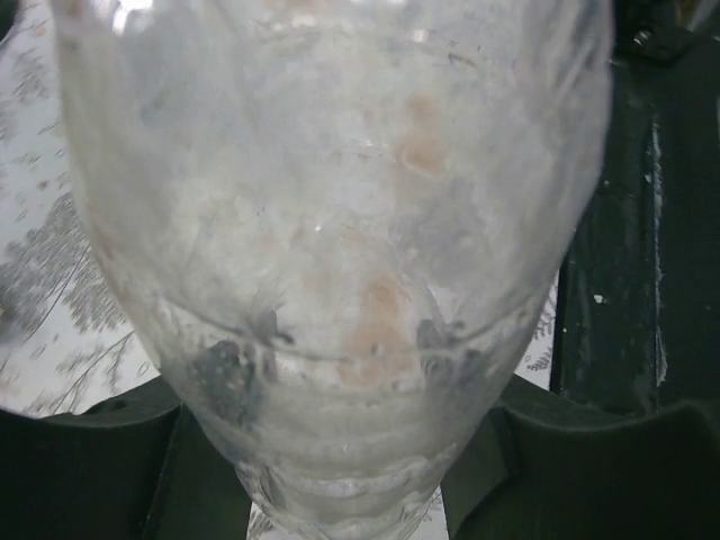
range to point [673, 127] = 13.7 inches
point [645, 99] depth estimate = 14.0 inches
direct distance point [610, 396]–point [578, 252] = 3.8 inches
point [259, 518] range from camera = 9.1 inches
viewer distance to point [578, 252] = 12.1 inches
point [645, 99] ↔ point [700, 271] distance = 5.9 inches
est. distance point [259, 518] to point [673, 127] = 16.1 inches
